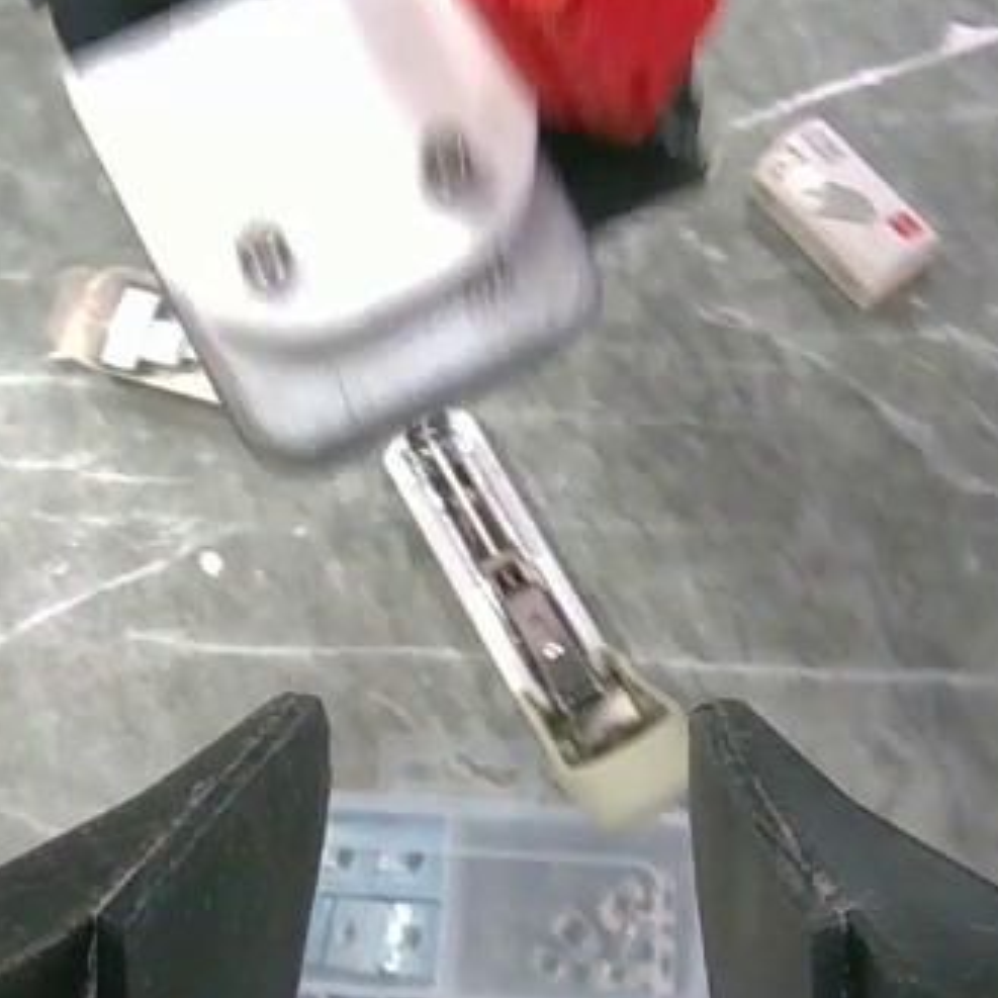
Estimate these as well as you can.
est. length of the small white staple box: 5.8 centimeters
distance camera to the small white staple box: 39.5 centimeters
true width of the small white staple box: 3.1 centimeters
